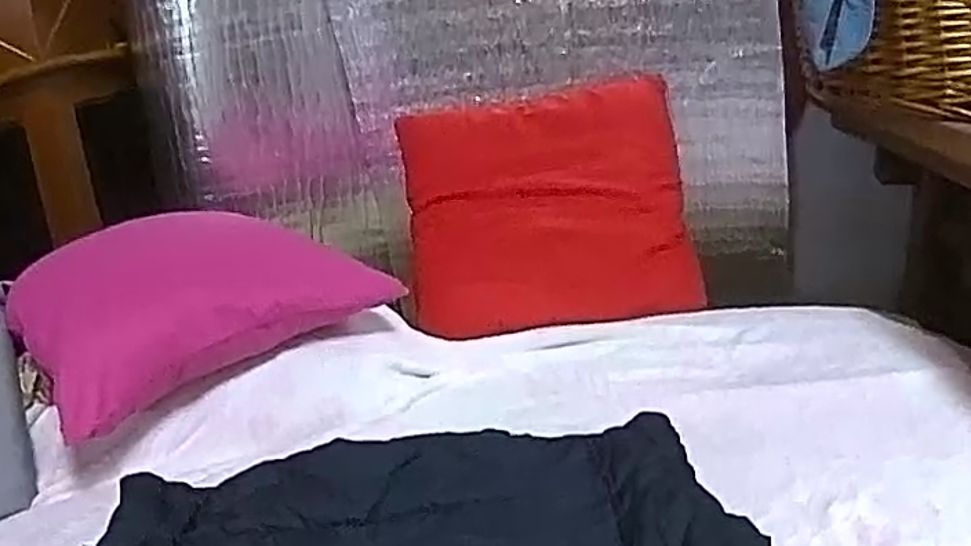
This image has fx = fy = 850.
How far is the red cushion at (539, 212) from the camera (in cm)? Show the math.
Actual size ~ 39.4 cm
Endpoints: (410, 232), (683, 190)
Size in the image = sqrt((683 - 410)**2 + (232 - 190)**2) = 276 px
Distance = focal length * actual size / size in the image = 850 * 39.4 / 276 = 121.3 cm
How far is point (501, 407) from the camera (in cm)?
86.7
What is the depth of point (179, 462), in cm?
87.5
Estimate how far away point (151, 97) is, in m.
1.283
